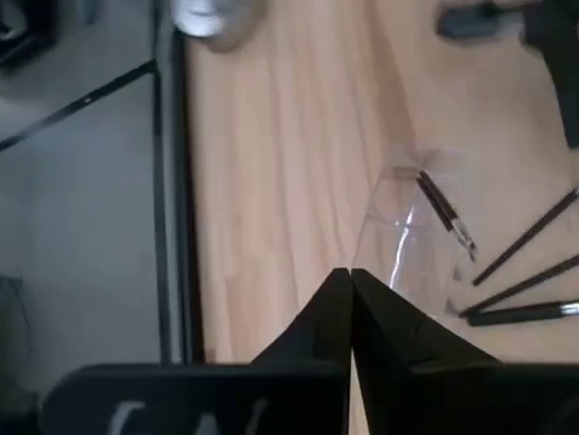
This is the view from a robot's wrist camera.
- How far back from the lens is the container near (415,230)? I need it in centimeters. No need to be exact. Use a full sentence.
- Seen from the camera, the container near (415,230) lies at a depth of 33 cm.
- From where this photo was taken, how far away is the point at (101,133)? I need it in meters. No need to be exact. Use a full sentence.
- The point at (101,133) lies at roughly 2.05 m from the camera.
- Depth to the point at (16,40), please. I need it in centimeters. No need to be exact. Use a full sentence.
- Looking through the camera, the point at (16,40) is about 256 cm away.
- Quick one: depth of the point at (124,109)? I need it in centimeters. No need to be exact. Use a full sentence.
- The distance from the camera to the point at (124,109) is 197 cm.
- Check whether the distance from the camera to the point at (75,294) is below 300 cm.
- Yes
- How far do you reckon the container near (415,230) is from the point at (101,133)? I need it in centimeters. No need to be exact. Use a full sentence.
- A string stretched from the container near (415,230) to the point at (101,133) would measure 207 cm.
